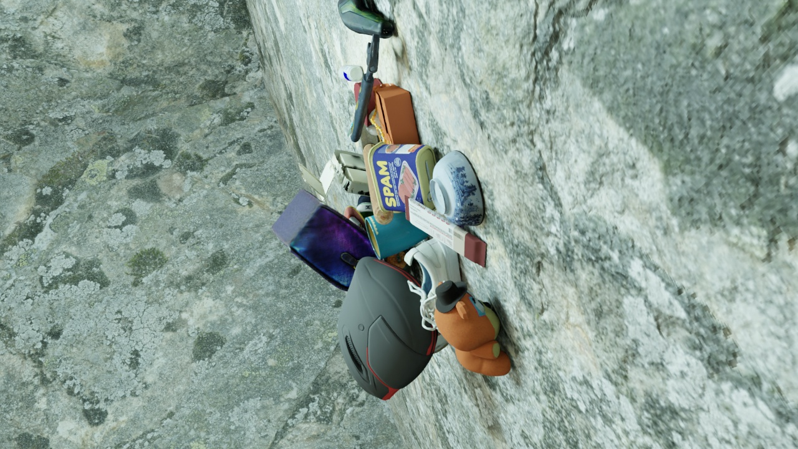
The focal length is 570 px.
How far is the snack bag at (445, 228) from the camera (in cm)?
87.1
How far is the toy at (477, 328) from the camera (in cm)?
87.6
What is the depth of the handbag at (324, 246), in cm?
120.4
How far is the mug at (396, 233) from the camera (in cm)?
109.8
